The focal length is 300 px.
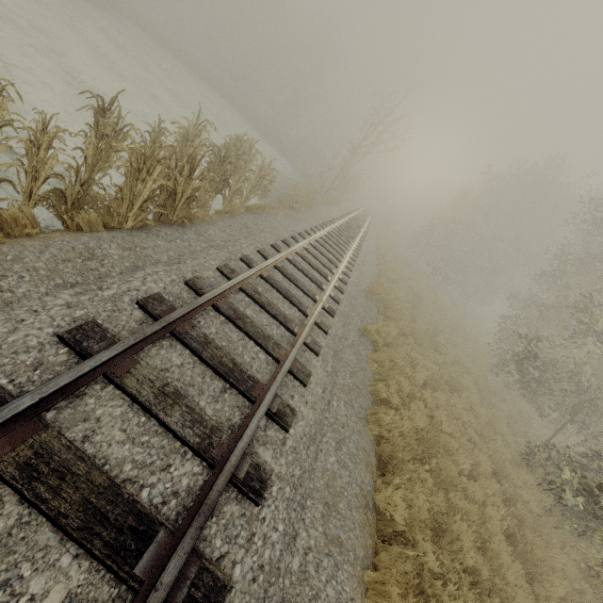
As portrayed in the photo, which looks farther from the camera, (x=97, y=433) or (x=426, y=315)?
(x=426, y=315)

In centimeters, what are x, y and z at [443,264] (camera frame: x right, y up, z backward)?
(1424, 374, -3028)

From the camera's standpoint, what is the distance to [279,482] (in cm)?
324

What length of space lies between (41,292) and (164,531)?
2717mm

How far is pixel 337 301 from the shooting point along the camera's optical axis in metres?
8.39

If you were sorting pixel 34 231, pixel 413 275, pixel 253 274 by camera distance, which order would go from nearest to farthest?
1. pixel 34 231
2. pixel 253 274
3. pixel 413 275

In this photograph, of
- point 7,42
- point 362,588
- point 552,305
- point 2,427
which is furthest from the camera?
point 552,305

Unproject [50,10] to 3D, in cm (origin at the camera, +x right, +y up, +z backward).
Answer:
(-1236, 1431, -1484)

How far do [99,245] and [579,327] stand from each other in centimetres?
1357

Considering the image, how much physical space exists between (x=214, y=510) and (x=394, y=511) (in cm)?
319

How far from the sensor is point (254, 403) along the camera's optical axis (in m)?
3.72

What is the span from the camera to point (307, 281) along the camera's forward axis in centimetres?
818

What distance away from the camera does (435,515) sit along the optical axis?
5.10 metres

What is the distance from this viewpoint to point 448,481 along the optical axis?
596 cm

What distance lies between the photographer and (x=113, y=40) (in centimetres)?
1945

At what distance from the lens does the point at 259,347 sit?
4.71 m

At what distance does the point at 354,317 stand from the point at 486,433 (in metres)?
5.47

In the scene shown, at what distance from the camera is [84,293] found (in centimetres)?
348

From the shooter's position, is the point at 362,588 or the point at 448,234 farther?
the point at 448,234

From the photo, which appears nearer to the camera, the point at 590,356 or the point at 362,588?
the point at 362,588

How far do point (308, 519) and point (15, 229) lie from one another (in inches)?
203
